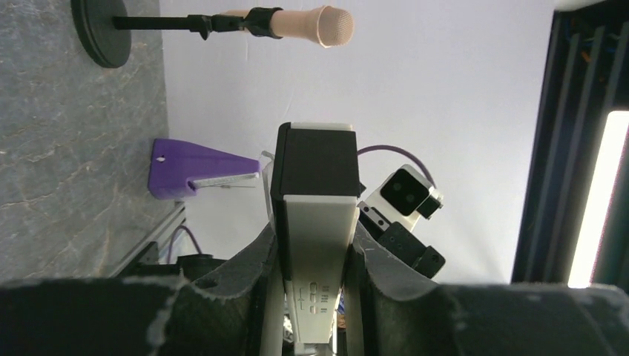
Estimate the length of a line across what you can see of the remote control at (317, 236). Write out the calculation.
True size ~ 2.3 cm
Edge pixels: (277, 239), (353, 234)
Size in the image = sqrt((353 - 277)**2 + (239 - 234)**2) = 76 px
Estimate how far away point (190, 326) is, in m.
0.036
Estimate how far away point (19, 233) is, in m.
0.294
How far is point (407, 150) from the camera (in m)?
0.835
